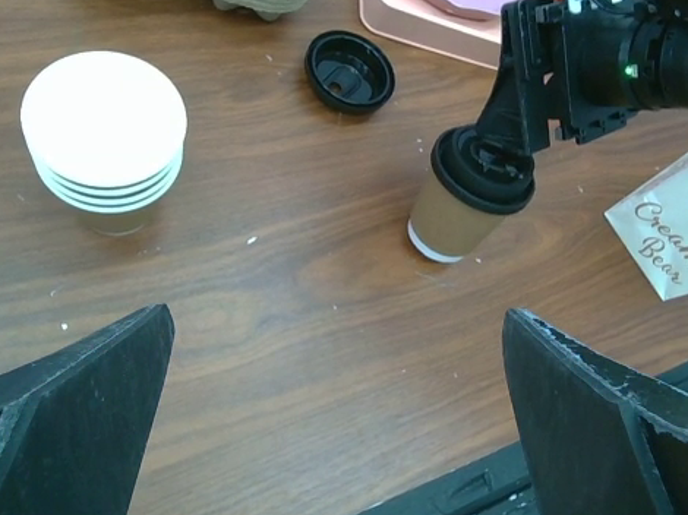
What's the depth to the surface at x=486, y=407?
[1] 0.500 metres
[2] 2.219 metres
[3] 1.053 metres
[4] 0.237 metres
[1]
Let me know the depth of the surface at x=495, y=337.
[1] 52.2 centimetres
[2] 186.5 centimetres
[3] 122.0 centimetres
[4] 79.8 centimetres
[1]
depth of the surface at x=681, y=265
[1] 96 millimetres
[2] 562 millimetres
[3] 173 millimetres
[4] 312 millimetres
[2]
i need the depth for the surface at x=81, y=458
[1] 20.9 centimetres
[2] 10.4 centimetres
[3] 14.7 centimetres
[2]
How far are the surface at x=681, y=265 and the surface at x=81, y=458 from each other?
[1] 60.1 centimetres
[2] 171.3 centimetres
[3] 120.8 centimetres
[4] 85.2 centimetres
[1]
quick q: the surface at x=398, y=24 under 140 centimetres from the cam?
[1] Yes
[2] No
[1]
